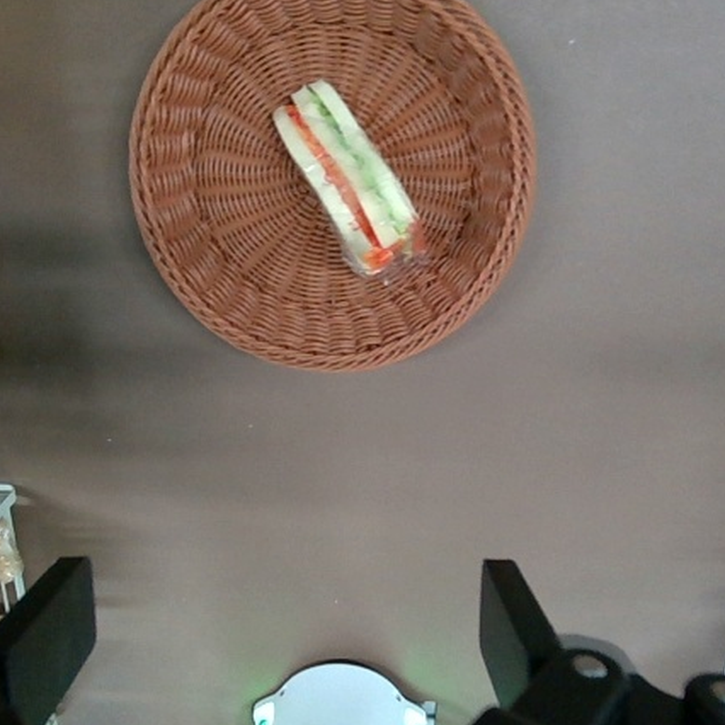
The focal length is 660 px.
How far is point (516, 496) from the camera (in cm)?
62.2
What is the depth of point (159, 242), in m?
0.50
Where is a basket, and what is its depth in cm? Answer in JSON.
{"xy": [240, 239], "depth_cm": 53.4}
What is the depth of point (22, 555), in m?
0.67
